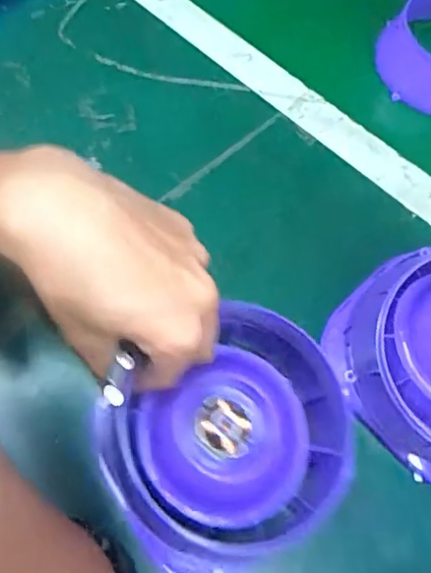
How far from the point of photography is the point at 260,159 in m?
0.451

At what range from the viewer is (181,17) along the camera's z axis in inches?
19.84

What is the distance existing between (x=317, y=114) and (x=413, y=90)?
91 mm

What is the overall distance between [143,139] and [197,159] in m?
0.051

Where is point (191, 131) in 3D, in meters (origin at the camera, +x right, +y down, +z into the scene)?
(-0.021, -0.136, 0.454)

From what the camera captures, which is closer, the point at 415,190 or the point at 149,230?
the point at 149,230

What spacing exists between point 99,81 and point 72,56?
0.040m

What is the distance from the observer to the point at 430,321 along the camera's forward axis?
0.359 meters

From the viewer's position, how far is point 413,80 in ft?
1.578

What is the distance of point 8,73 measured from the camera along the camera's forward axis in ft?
1.500

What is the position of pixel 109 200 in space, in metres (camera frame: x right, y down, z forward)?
(-0.047, -0.039, 0.233)

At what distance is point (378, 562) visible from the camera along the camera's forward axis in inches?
14.08

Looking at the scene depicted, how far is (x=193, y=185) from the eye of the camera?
0.434m

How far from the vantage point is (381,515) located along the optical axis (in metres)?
0.370

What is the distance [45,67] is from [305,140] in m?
0.243

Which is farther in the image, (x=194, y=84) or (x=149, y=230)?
(x=194, y=84)

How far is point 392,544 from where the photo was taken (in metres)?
0.363

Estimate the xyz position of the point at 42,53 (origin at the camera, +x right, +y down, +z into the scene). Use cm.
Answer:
(-16.1, -21.9, 47.0)

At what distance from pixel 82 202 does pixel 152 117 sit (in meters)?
0.260

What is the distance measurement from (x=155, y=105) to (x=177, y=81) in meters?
0.034
